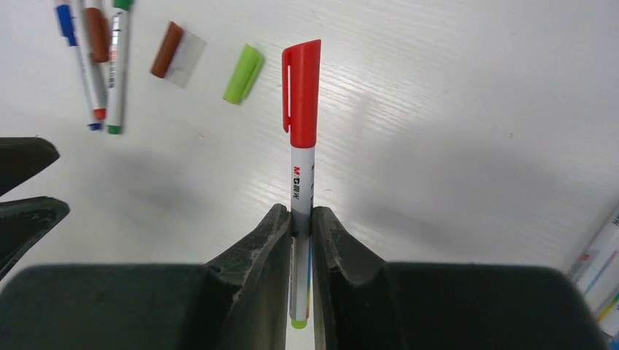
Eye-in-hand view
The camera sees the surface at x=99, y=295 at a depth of 1.2 inches.
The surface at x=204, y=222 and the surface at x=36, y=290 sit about 9.0 inches from each other.
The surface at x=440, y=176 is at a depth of 7.7 inches.
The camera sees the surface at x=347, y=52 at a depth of 8.0 inches.
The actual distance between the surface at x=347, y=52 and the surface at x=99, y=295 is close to 7.9 inches.
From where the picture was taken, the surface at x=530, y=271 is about 1.3 inches away.
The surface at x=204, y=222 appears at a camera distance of 9.9 inches.
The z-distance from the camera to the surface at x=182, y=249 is 10.3 inches.
